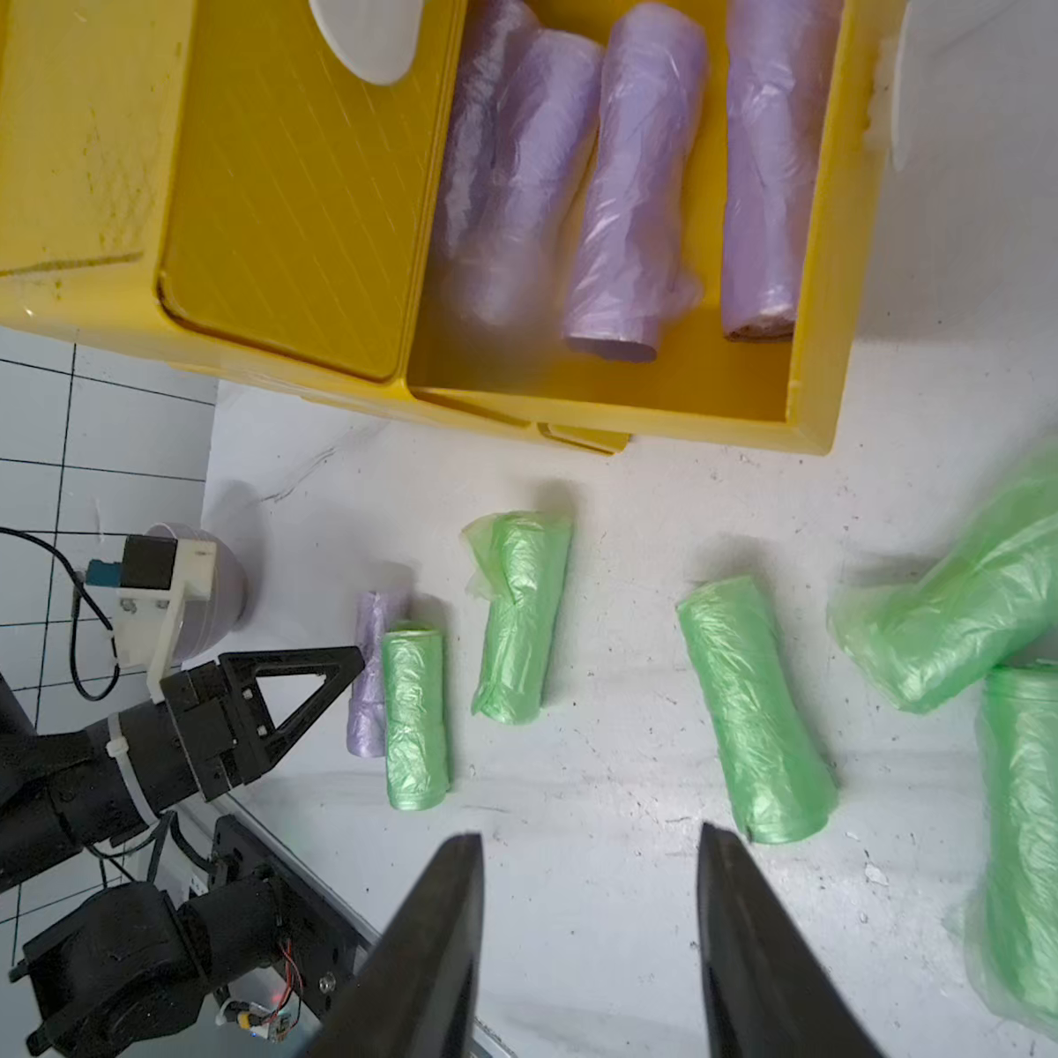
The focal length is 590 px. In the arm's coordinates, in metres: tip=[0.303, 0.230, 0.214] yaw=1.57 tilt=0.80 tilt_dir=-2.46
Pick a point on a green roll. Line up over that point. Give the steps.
Green roll: pixel (781, 787)
Going straight down, the gripper lands at: (840, 706)
Gap right in the image ≈ -0.018 m
Gap up in the image ≈ -0.028 m
Image right, in the arm's axes = (cos(yaw), sin(yaw)) = (cos(1.57), sin(1.57)) = (0.001, 1.000)
Image up, in the arm's axes = (-sin(yaw), cos(yaw)) = (-1.000, 0.001)
Move = gap right * image right + gap up * image up = -0.018 * (0.001, 1.000) + (-0.028) * (-1.000, 0.001) = (0.028, -0.018) m
New position = tip + move = (0.303, 0.230) + (0.028, -0.018) = (0.331, 0.212) m
Length of the move = sqrt(0.028^2 + (-0.018)^2) = 0.033 m
Lined up before moving (within 0.02 m)? 0.033 >= 0.02, so no
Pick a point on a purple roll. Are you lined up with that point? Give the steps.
Purple roll: pixel (635, 288)
Going straight down, the gripper lands at: (840, 706)
Gap right in the image ≈ -0.038 m
Gap up in the image ≈ 0.140 m
Image right, in the arm's axes = (cos(yaw), sin(yaw)) = (cos(1.57), sin(1.57)) = (0.001, 1.000)
Image up, in the arm's axes = (-sin(yaw), cos(yaw)) = (-1.000, 0.001)
Move = gap right * image right + gap up * image up = -0.038 * (0.001, 1.000) + 0.140 * (-1.000, 0.001) = (-0.140, -0.038) m
New position = tip + move = (0.303, 0.230) + (-0.140, -0.038) = (0.163, 0.192) m
Length of the move = sqrt((-0.140)^2 + (-0.038)^2) = 0.145 m
Lined up (within 0.02 m)? 0.145 >= 0.02, so no
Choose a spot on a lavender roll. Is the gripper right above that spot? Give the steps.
Lavender roll: pixel (382, 607)
Going straight down, the gripper lands at: (840, 706)
Gap right in the image ≈ -0.284 m
Gap up in the image ≈ 0.038 m
Image right, in the arm's axes = (cos(yaw), sin(yaw)) = (cos(1.57), sin(1.57)) = (0.001, 1.000)
Image up, in the arm's axes = (-sin(yaw), cos(yaw)) = (-1.000, 0.001)
Move = gap right * image right + gap up * image up = -0.284 * (0.001, 1.000) + 0.038 * (-1.000, 0.001) = (-0.038, -0.284) m
New position = tip + move = (0.303, 0.230) + (-0.038, -0.284) = (0.265, -0.054) m
Length of the move = sqrt((-0.038)^2 + (-0.284)^2) = 0.287 m
Lined up (within 0.02 m)? 0.287 >= 0.02, so no
